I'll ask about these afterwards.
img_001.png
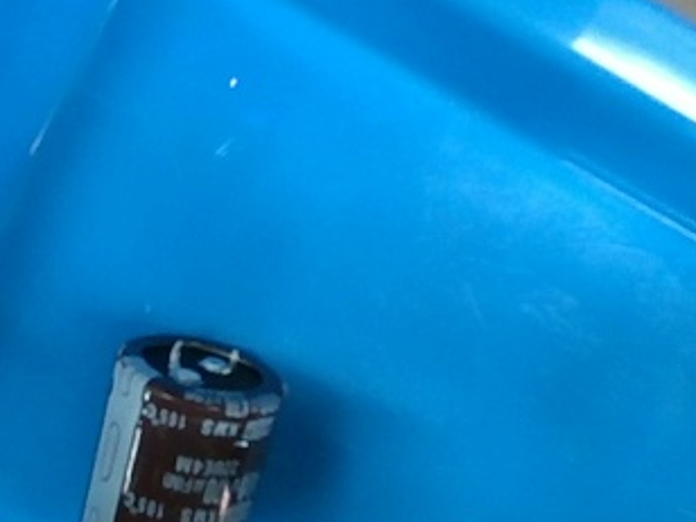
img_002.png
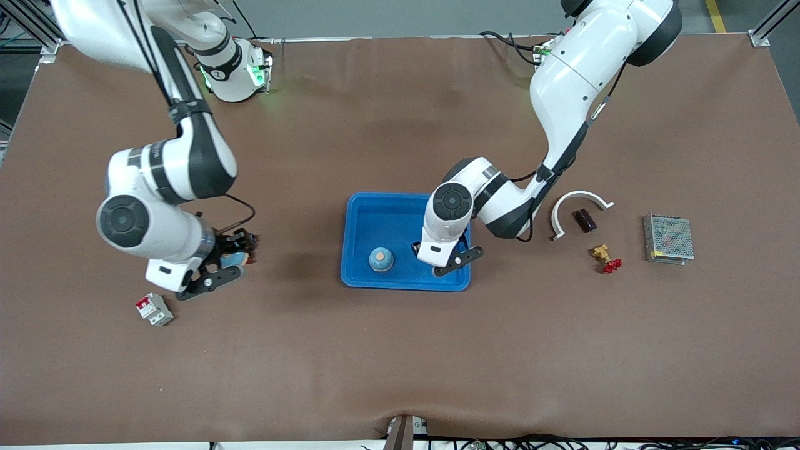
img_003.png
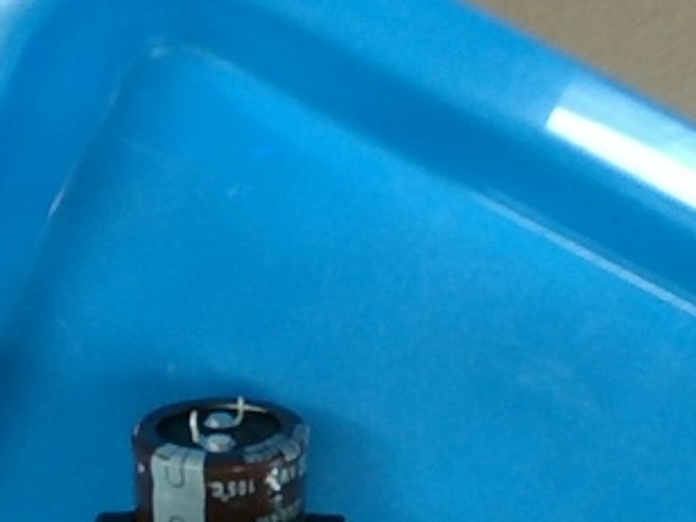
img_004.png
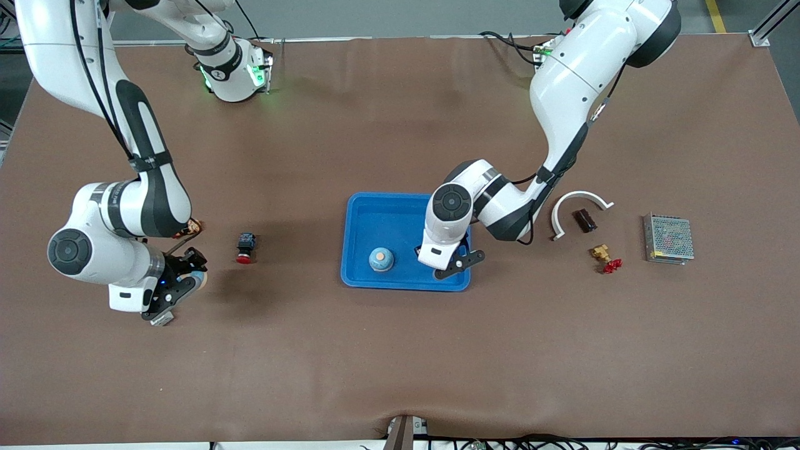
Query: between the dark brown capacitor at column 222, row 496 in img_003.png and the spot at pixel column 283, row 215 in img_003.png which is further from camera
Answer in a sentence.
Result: The spot at pixel column 283, row 215 in img_003.png is farther.
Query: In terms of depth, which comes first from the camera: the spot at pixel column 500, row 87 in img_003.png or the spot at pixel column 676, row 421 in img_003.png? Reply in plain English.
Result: Going with the spot at pixel column 500, row 87 in img_003.png.
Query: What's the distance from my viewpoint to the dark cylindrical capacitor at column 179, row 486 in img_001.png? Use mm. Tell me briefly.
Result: Estimated at 141 mm.
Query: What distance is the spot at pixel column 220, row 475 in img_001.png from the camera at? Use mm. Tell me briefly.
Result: About 142 mm from the camera.
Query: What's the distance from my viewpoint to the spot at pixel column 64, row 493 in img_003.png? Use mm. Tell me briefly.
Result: Close to 170 mm.
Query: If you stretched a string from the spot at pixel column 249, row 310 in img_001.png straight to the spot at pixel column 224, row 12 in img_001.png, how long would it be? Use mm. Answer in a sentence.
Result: It's about 55 mm.
